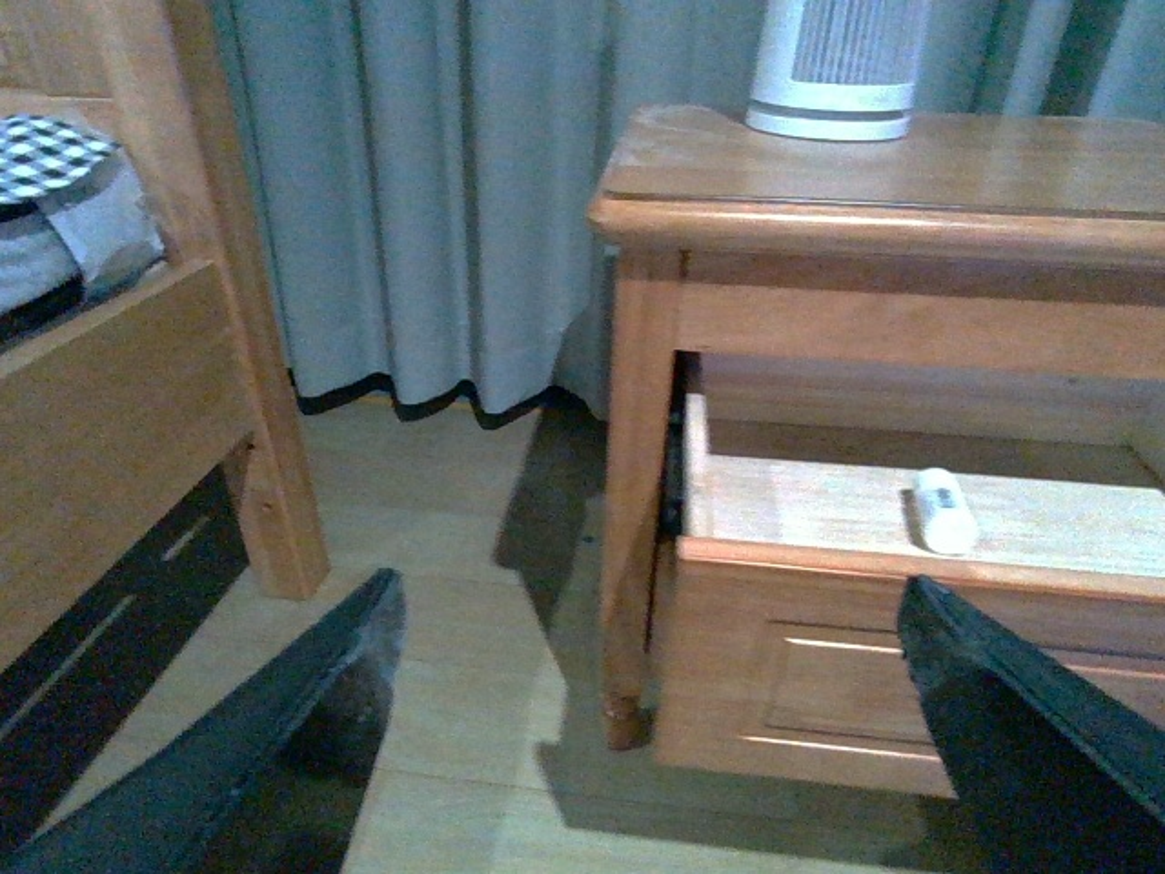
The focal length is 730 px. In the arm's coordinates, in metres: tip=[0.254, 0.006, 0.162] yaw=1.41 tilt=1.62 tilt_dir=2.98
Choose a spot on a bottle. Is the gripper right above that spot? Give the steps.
Bottle: at (945, 510)
Spot straight below the gripper: below the image
Gap right in the image ≈ 0.232 m
Gap up in the image ≈ 0.312 m
Image right, in the arm's axes = (cos(yaw), sin(yaw)) = (cos(1.41), sin(1.41)) = (0.160, 0.987)
Image up, in the arm's axes = (-sin(yaw), cos(yaw)) = (-0.987, 0.160)
Move = gap right × image right + gap up × image up = 0.232 × (0.160, 0.987) + 0.312 × (-0.987, 0.160) = (-0.271, 0.279) m
New position = tip + move = (0.254, 0.006) + (-0.271, 0.279) = (-0.017, 0.285) m
Distance to move = √((-0.271)² + 0.279²) = 0.389 m
Lined up (within 0.02 m)? 0.389 ≥ 0.02, so no
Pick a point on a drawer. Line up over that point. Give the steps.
Drawer: at (874, 640)
Spot straight below the gripper: below the image
Gap right in the image ≈ 0.132 m
Gap up in the image ≈ 0.174 m
Image right, in the arm's axes = (cos(yaw), sin(yaw)) = (cos(1.41), sin(1.41)) = (0.160, 0.987)
Image up, in the arm's axes = (-sin(yaw), cos(yaw)) = (-0.987, 0.160)
Move = gap right × image right + gap up × image up = 0.132 × (0.160, 0.987) + 0.174 × (-0.987, 0.160) = (-0.151, 0.158) m
New position = tip + move = (0.254, 0.006) + (-0.151, 0.158) = (0.103, 0.164) m
Distance to move = √((-0.151)² + 0.158²) = 0.219 m
Already lined up (within 0.02 m)? 0.219 ≥ 0.02, so no
